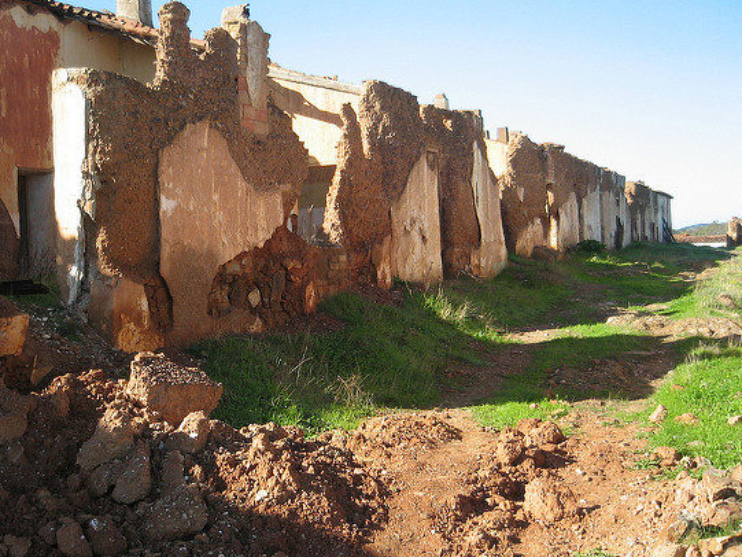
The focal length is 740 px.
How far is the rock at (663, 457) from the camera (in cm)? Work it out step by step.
Edge pixels: (650, 456), (680, 456)
True size ≈ 21.7 cm
Apparent size = 680 - 650 = 30 px
Distance = focal length · true size / apparent size = 740 · 21.7 / 30 = 535.3 cm
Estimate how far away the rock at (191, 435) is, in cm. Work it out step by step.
Edge pixels: (204, 412), (172, 448)
True size ≈ 30.1 cm
Apparent size = √((204 - 172)² + (448 - 412)²) = 48 px
Distance = focal length · true size / apparent size = 740 · 30.1 / 48 = 464.0 cm
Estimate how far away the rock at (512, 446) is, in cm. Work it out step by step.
Edge pixels: (511, 430), (511, 466)
True size ≈ 27.6 cm
Apparent size = 466 - 430 = 36 px
Distance = focal length · true size / apparent size = 740 · 27.6 / 36 = 567.3 cm
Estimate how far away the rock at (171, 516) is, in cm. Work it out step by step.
Edge pixels: (143, 517), (208, 517)
True size ≈ 34.6 cm
Apparent size = 208 - 143 = 65 px
Distance = focal length · true size / apparent size = 740 · 34.6 / 65 = 393.9 cm
